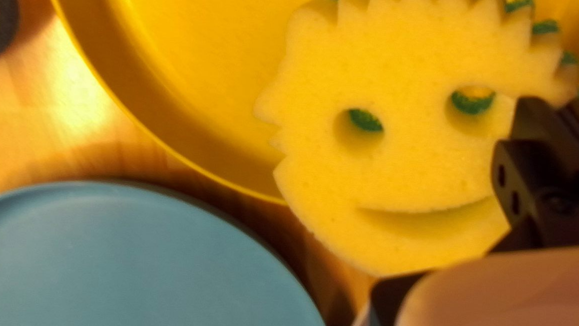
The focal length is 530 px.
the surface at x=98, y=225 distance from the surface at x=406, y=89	0.217 m
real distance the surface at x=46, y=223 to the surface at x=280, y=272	0.135 m
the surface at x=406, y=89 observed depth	0.151 m
